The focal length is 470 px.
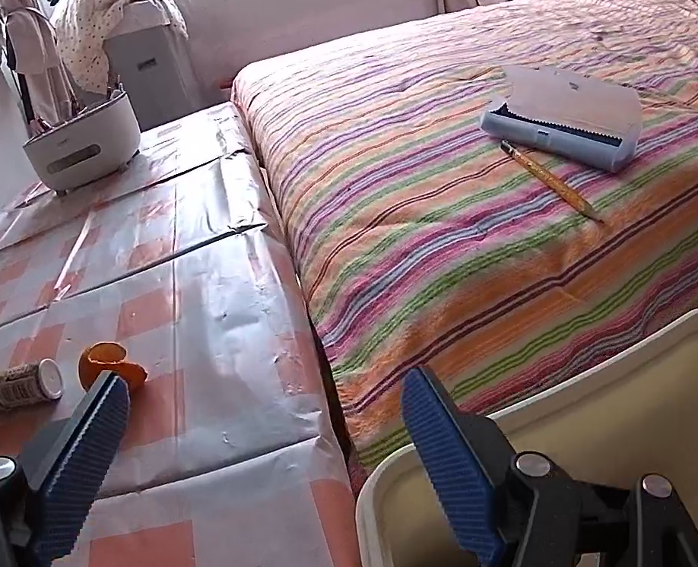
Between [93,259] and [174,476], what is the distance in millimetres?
329

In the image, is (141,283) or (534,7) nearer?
(141,283)

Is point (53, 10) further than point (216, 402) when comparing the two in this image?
Yes

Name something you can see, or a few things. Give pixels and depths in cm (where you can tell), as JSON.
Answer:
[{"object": "orange", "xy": [111, 363]}, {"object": "pencil", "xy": [550, 181], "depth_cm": 33.6}, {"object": "striped bed", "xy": [531, 223], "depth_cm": 30.9}, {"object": "blue-and-white case", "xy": [562, 116], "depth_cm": 37.0}]

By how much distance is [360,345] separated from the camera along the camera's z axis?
0.297 meters

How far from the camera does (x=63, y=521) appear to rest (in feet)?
0.220

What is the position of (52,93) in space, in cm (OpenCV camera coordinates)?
(-108.8, -71.3, 139.0)

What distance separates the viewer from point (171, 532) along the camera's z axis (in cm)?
18.1

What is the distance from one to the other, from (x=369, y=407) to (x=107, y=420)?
184 millimetres

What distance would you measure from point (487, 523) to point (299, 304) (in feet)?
0.877

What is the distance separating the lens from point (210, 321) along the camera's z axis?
0.310 m

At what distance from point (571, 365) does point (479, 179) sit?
174 millimetres

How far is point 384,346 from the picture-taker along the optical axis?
0.280m

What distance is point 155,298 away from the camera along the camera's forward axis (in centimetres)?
35.2

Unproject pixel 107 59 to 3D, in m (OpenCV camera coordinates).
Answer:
(-1.037, -0.994, 1.694)

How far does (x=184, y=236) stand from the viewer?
1.424 ft

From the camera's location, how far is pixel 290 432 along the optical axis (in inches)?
8.63

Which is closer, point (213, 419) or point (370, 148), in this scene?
point (213, 419)
